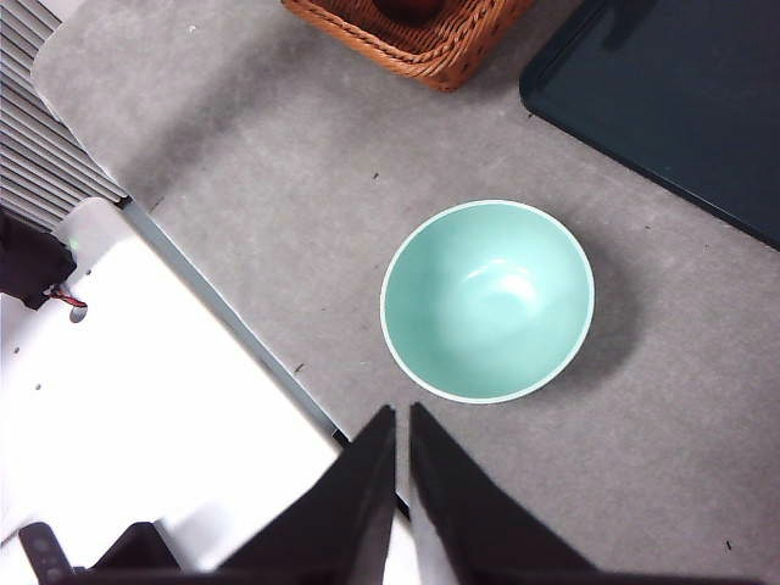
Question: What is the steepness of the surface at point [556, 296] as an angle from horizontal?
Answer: 55 degrees

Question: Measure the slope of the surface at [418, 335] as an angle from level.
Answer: 59 degrees

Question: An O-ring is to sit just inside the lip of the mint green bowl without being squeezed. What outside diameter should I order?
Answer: 4.6 inches

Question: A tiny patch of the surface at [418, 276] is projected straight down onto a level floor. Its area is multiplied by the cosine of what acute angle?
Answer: 59 degrees

